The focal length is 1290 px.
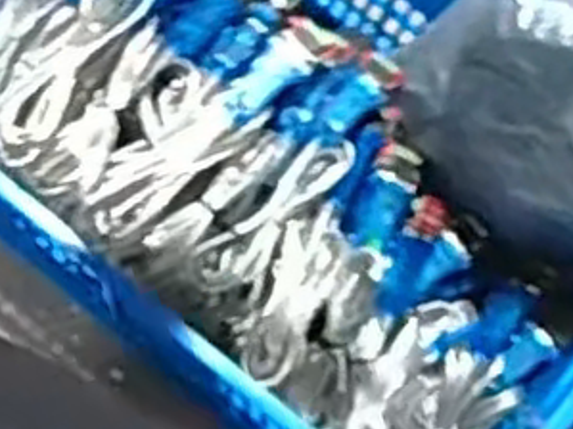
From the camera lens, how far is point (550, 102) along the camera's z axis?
77.0cm

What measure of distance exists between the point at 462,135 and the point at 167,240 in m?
0.203

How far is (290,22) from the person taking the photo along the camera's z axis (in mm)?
869

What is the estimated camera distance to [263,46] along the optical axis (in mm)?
876

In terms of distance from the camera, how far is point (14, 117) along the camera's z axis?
2.736ft

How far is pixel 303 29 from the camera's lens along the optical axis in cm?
86.6

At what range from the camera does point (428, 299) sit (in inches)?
36.83

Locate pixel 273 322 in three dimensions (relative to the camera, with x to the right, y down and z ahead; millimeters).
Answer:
(-9, 72, 859)

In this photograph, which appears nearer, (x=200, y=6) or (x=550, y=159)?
(x=550, y=159)

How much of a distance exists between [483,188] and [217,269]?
0.189 m

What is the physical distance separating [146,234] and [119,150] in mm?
61

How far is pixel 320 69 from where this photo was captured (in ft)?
2.856

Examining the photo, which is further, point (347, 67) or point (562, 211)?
point (347, 67)

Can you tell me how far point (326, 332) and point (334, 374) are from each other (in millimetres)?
31

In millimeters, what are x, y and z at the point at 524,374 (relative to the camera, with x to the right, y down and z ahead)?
(170, 115, 917)

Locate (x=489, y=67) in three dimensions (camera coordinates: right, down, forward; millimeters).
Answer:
(123, -88, 782)

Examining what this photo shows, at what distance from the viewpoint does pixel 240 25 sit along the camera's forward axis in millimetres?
881

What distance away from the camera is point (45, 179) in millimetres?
825

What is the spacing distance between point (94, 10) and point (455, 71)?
23.6 centimetres

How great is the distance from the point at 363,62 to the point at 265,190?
11.5cm
